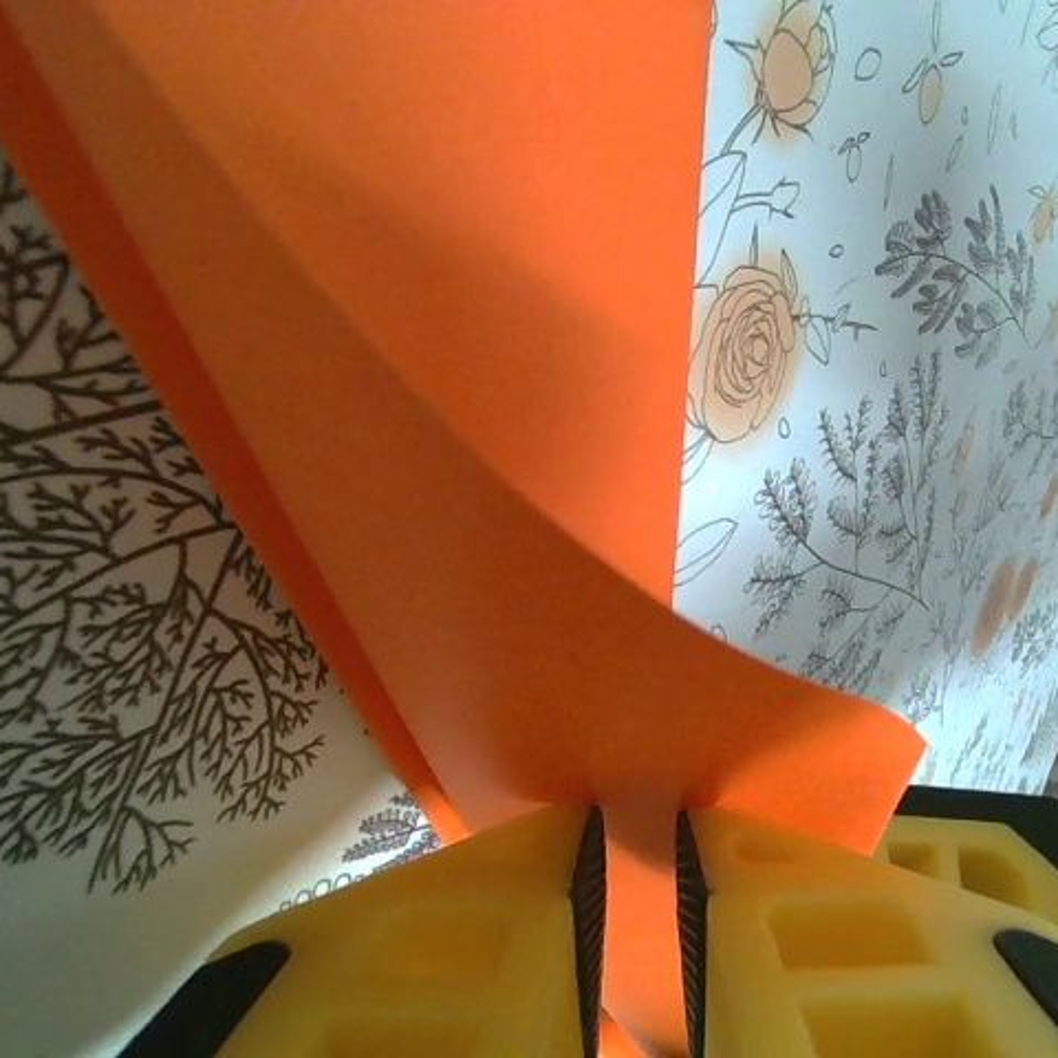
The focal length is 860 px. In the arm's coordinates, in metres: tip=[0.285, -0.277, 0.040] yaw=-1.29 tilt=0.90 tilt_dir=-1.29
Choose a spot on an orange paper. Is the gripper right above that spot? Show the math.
Orange paper: pixel (384, 236)
Spot straight below the gripper: (634, 840)
Error right in the image ≈ -0.008 m
Error up in the image ≈ 0.064 m
Image right, in the arm's axes = (cos(yaw), sin(yaw)) = (cos(-1.29), sin(-1.29)) = (0.277, -0.961)
Image up, in the arm's axes = (-sin(yaw), cos(yaw)) = (0.961, 0.277)
Move = error right × image right + error up × image up = -0.008 × (0.277, -0.961) + 0.064 × (0.961, 0.277) = (0.059, 0.025) m
Target = tip + move = (0.285, -0.277) + (0.059, 0.025) = (0.344, -0.252) m
Length of the move = √(0.059² + 0.025²) = 0.064 m
Lined up (within 0.02 m)? 0.064 ≥ 0.02, so no
